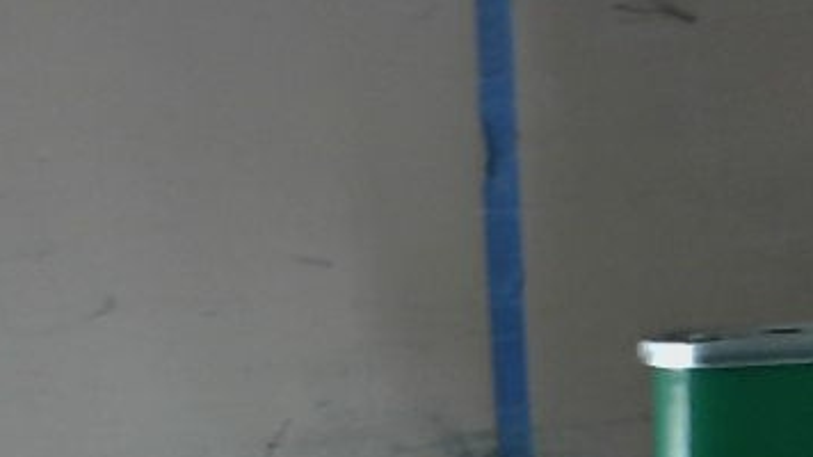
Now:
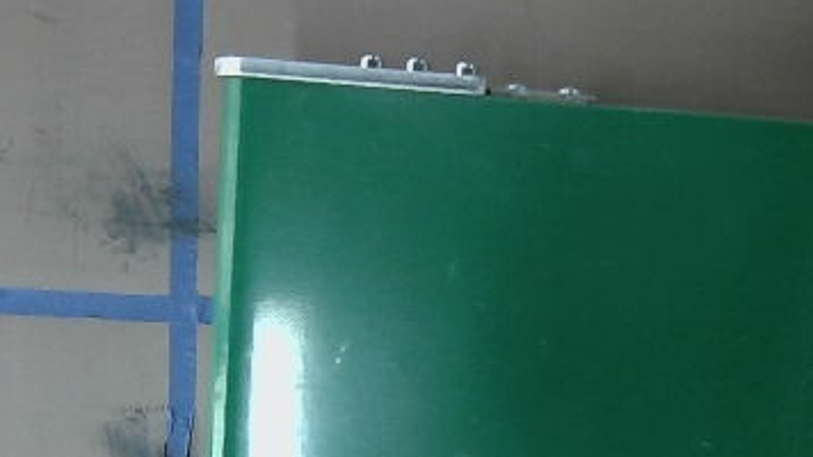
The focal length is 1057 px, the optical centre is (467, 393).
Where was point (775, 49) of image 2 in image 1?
out of view
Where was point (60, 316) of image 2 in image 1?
out of view
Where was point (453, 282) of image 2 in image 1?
out of view
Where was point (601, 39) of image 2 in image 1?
out of view
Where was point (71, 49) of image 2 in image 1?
[354, 296]
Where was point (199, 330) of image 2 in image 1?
out of view
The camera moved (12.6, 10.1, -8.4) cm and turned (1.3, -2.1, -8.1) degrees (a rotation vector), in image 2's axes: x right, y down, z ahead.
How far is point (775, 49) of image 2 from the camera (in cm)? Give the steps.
Match in image 1: out of view, so can't triangulate
Estimated depth ≈ 37.3 cm
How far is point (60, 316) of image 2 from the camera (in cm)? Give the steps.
Match in image 1: out of view, so can't triangulate
Estimated depth ≈ 39.7 cm
